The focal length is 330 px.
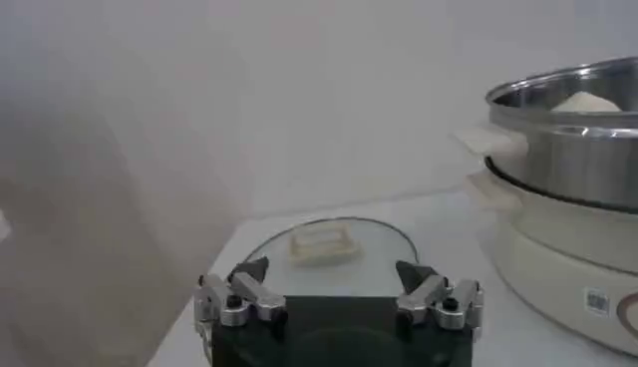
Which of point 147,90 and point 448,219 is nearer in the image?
point 448,219

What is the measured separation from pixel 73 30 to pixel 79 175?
306 millimetres

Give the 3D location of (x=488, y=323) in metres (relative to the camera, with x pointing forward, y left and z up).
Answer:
(0.352, -0.186, -0.151)

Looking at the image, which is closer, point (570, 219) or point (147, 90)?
point (570, 219)

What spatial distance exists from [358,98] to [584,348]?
1.528ft

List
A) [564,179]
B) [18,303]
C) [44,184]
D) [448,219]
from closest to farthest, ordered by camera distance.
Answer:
[564,179]
[448,219]
[44,184]
[18,303]

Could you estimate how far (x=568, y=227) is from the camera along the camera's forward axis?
28.3 cm

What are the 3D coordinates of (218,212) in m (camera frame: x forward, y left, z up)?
(0.740, 0.221, -0.066)

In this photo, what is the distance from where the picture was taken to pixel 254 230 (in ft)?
2.252

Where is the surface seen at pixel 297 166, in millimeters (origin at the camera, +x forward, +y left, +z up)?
(673, 40, 36)

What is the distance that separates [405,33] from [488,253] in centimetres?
37.7

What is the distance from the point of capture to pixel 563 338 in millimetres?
316

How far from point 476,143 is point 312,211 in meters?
0.431

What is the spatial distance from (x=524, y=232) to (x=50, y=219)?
0.980 metres

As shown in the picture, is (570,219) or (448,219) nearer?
(570,219)

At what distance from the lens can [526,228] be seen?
32.7cm

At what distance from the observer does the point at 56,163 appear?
2.397ft

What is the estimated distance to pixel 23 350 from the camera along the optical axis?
0.992m

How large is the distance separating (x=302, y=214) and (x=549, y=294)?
461mm

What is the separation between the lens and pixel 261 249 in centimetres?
60.1

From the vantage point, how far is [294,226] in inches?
25.76

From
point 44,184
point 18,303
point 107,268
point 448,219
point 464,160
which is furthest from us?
point 18,303

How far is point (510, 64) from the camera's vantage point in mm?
557
